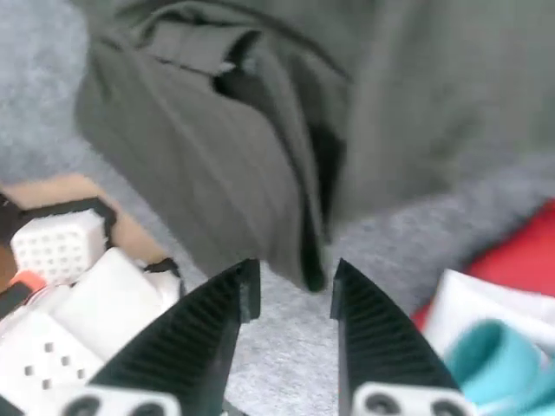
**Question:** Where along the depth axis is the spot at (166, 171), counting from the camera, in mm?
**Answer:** ~189 mm

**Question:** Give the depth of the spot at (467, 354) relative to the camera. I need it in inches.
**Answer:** ~6.0 in

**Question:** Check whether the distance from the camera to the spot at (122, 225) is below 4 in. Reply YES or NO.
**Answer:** NO

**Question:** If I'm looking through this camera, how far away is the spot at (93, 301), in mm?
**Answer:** ~170 mm

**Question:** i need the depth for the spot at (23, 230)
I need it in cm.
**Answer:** ~22.4 cm

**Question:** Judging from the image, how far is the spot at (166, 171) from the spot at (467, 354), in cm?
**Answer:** ~15.3 cm

